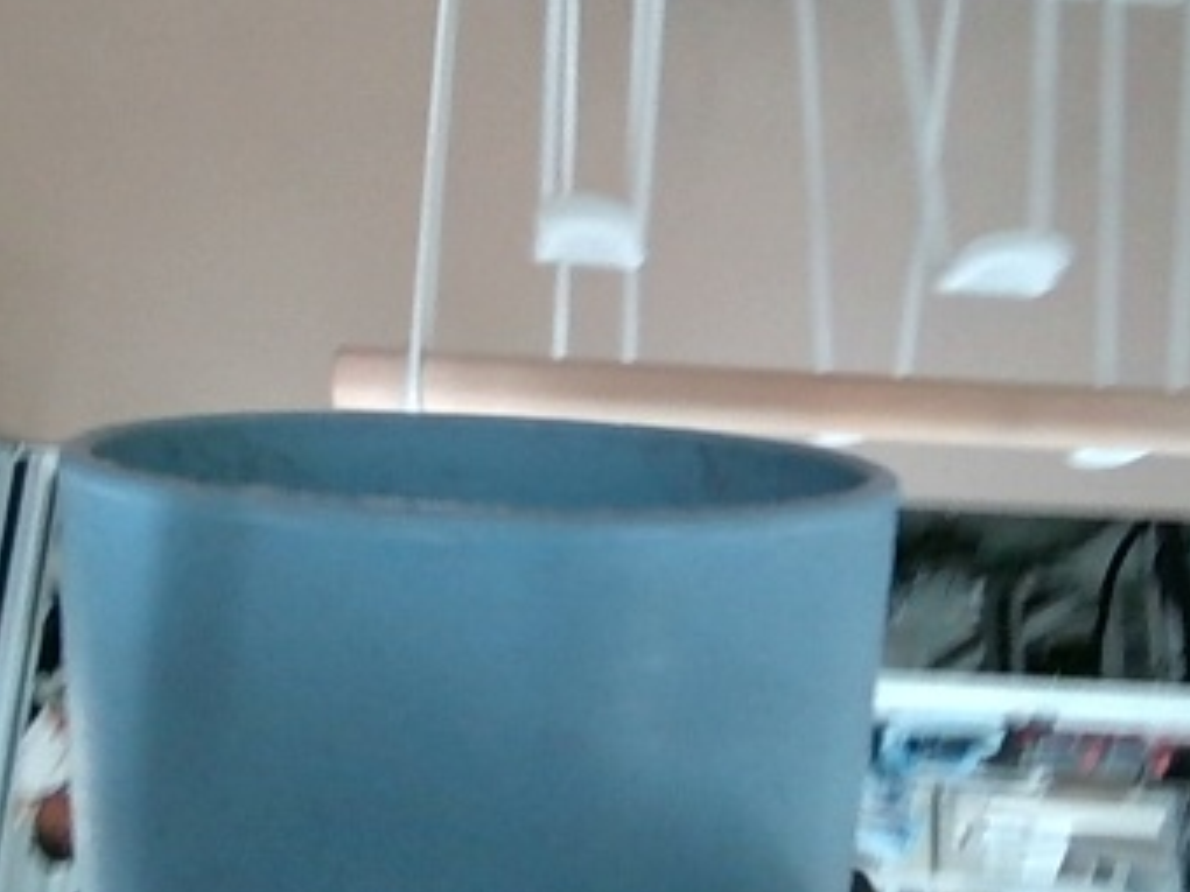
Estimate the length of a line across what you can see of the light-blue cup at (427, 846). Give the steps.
Actual size: about 6.2 cm
Edge pixels: (78, 846), (848, 846)
Size in pixels = 848 - 78 = 770 px
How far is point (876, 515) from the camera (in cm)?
10.4
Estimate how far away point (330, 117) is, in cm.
52.4
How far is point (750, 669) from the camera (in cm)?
9.6
